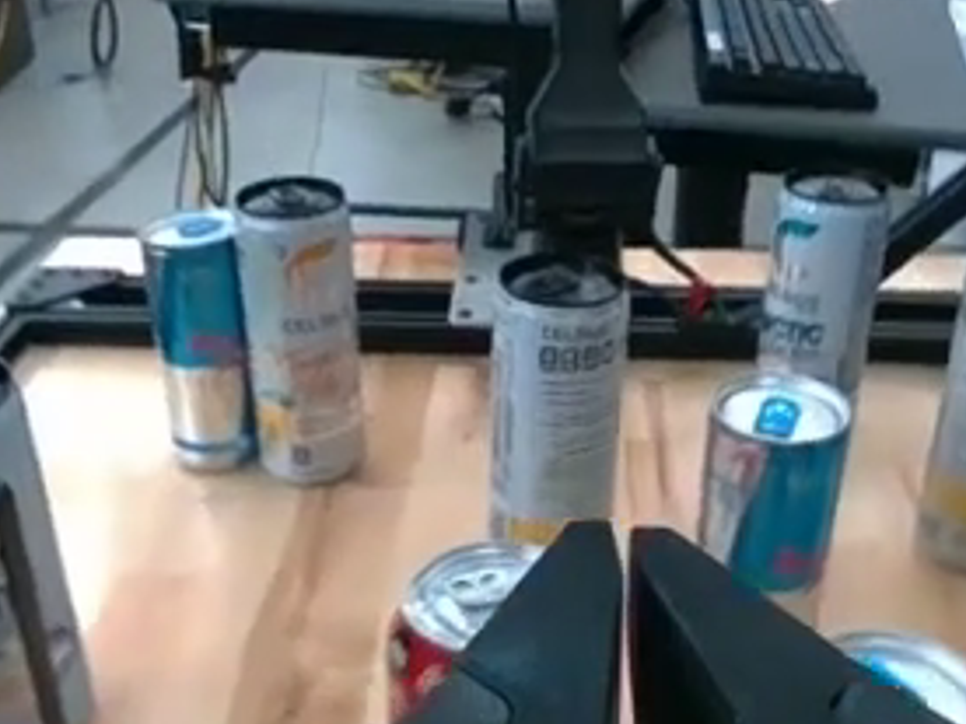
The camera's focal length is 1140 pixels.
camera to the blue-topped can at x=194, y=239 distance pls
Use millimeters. Around 566 millimeters.
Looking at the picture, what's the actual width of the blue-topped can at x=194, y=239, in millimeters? Somewhere near 46 millimeters.
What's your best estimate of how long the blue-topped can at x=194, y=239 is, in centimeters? Looks like 13.8 centimeters.
